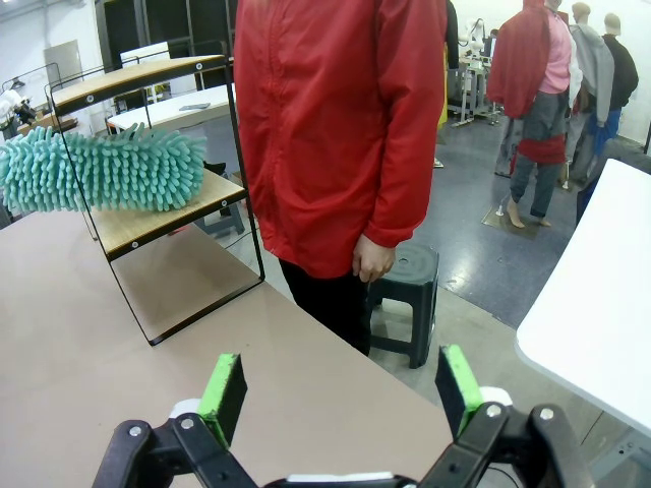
Tell me the distance from the viewpoint to the surface at (41, 340).
A) 0.770 m
B) 1.261 m
C) 0.287 m
D) 0.470 m
Answer: D) 0.470 m
Estimate the distance between the camera and the surface at (75, 325).
A) 0.120 m
B) 0.500 m
C) 0.245 m
D) 0.059 m
Answer: B) 0.500 m
Where along the depth axis is the surface at (406, 325), counting from the camera?
A) 2.850 m
B) 5.336 m
C) 1.523 m
Answer: C) 1.523 m
In terms of distance from the camera, does the surface at (343, 424) exceed the surface at (12, 232)?
A) No
B) Yes
Answer: A) No
camera distance: the surface at (572, 293) less than the surface at (230, 29)?
A) No
B) Yes
Answer: B) Yes
how far away is the surface at (230, 29) from the surface at (343, 424)
A) 18.339 m
B) 12.145 m
C) 8.043 m
Answer: C) 8.043 m
